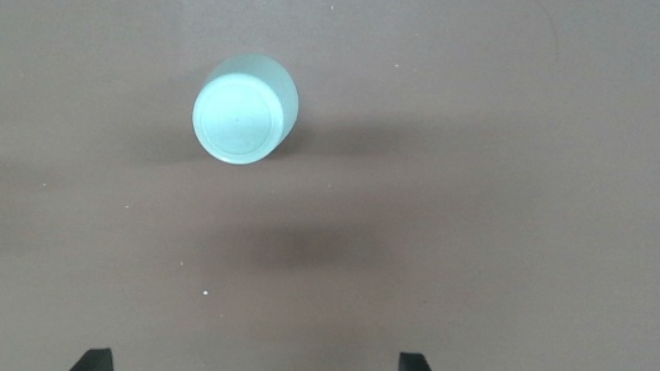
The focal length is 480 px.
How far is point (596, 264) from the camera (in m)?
0.413
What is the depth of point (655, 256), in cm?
41.0
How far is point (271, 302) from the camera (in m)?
0.429
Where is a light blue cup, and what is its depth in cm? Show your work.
Location: (246, 105)
Edges: (211, 74), (279, 142)
Span in the image = sqrt((279 - 211)^2 + (142 - 74)^2) = 96 px
Physical span: about 5.9 cm
Distance = focal length * physical span / span in the image = 480 * 5.9 / 96 = 29.5 cm
